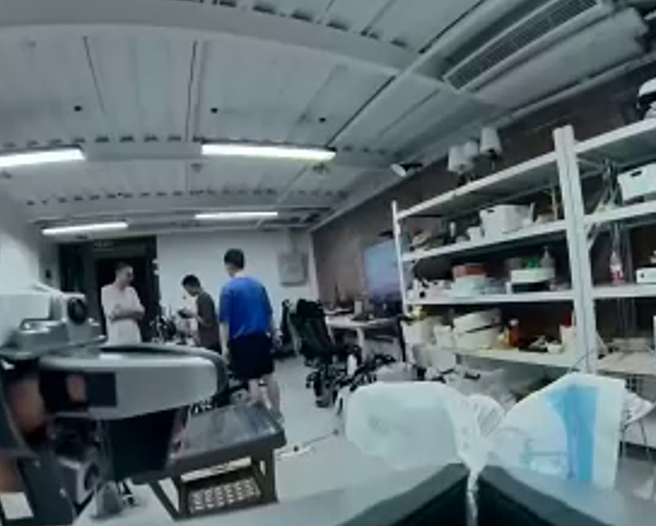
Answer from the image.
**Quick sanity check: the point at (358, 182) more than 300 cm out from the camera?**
yes

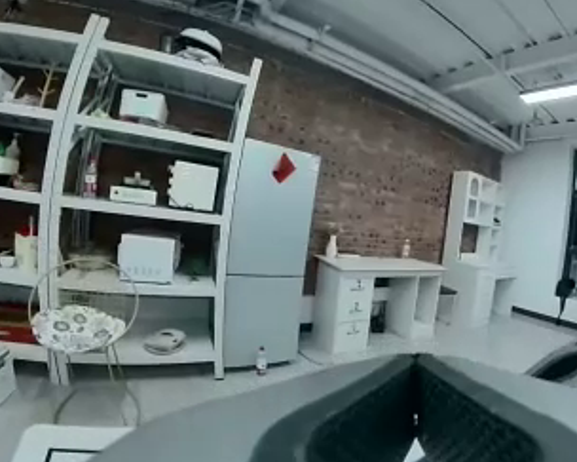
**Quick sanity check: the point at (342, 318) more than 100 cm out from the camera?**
yes

